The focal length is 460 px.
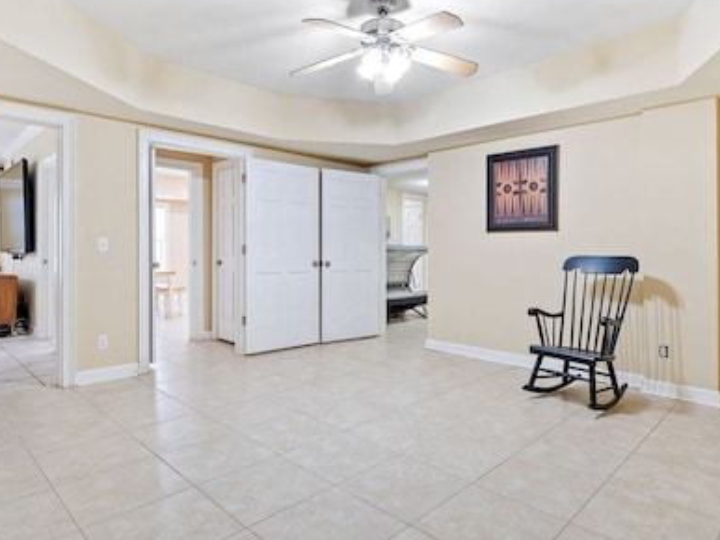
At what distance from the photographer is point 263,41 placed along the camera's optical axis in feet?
11.2

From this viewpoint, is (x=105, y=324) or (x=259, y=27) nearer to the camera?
(x=259, y=27)

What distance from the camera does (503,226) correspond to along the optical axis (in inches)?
180

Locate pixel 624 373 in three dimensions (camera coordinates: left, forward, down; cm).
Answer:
(-223, 378, 86)

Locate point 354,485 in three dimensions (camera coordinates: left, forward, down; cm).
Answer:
(2, 228, 103)

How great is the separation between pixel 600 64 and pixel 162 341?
5.53m

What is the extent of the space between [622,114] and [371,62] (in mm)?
2286

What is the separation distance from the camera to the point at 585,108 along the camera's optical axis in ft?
11.8

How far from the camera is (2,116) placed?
12.0 ft

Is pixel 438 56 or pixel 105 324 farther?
pixel 105 324

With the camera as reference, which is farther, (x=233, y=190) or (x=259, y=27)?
(x=233, y=190)

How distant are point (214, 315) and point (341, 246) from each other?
1.83 m

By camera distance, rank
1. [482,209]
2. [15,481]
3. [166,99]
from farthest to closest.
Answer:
[482,209] → [166,99] → [15,481]

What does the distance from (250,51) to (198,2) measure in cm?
75

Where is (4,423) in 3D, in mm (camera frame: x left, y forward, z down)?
(2294, 3230, 987)

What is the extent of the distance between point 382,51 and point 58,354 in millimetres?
3513

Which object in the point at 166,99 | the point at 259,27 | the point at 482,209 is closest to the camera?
the point at 259,27

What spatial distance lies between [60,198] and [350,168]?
10.7ft

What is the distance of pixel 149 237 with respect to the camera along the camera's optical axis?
4.45 meters

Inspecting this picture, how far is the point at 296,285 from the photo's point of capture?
539cm

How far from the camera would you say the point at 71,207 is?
3968 mm

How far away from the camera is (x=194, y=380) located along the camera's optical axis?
414 cm

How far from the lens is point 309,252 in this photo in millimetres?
5471
